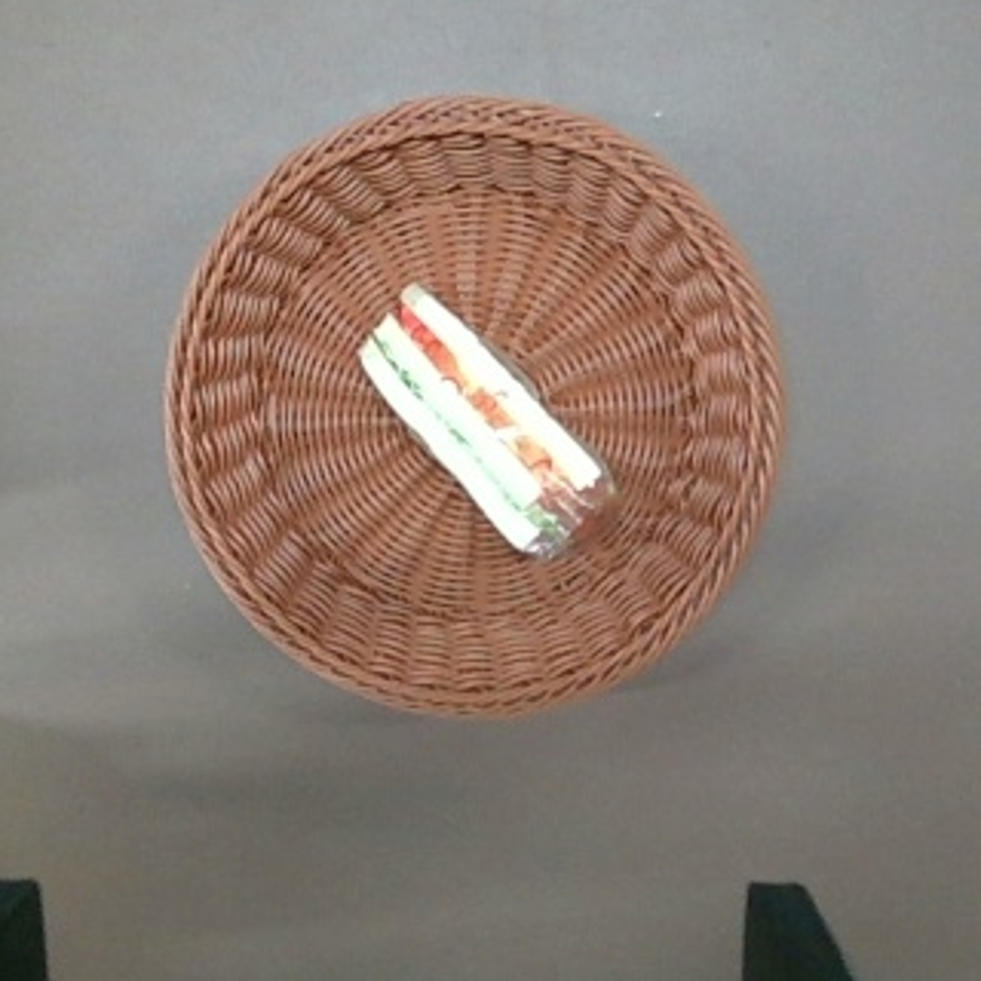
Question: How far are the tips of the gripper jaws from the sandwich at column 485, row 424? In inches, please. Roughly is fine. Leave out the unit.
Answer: 15

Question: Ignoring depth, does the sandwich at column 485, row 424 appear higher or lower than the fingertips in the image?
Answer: higher

